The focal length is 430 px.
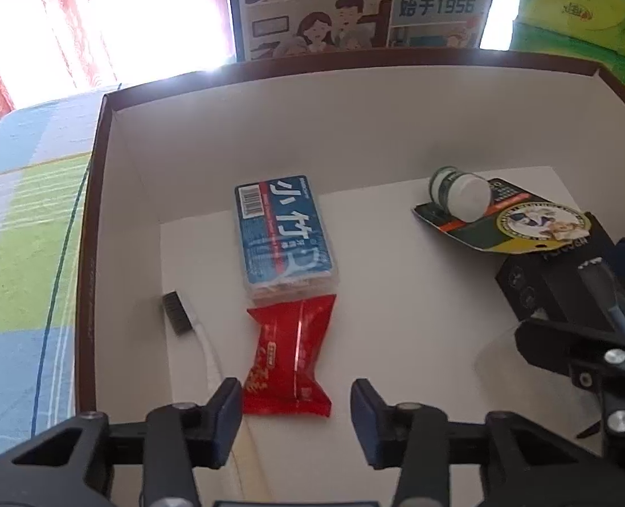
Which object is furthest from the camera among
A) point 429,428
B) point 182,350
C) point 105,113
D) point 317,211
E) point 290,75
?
point 317,211

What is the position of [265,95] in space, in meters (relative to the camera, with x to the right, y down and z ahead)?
(-0.026, -0.090, 0.227)

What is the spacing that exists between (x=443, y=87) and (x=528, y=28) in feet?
0.645

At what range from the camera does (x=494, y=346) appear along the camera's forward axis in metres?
0.245

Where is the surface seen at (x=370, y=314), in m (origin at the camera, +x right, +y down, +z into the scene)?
(0.036, 0.037, 0.257)

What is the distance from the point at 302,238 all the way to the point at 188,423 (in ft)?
0.551

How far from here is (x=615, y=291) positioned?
0.217 meters

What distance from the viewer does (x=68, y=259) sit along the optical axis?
0.914 ft

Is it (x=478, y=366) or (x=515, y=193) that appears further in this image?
(x=515, y=193)

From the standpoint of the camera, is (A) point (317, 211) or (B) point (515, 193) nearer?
(A) point (317, 211)

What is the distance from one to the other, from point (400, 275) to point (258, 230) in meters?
0.096

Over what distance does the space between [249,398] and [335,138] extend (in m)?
0.167

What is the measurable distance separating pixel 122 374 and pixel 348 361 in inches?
5.16

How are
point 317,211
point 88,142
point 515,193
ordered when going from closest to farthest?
1. point 317,211
2. point 515,193
3. point 88,142

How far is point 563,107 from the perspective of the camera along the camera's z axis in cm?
27.6

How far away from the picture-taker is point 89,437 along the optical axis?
0.075 meters

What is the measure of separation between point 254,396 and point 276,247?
87 millimetres

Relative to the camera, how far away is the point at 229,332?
249 millimetres

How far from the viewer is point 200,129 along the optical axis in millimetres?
234

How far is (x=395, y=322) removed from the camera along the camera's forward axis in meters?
0.255

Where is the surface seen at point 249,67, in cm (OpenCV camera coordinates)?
(-3.3, -10.2, 21.4)

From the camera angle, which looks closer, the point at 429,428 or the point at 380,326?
the point at 429,428

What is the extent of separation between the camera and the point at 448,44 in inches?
12.58
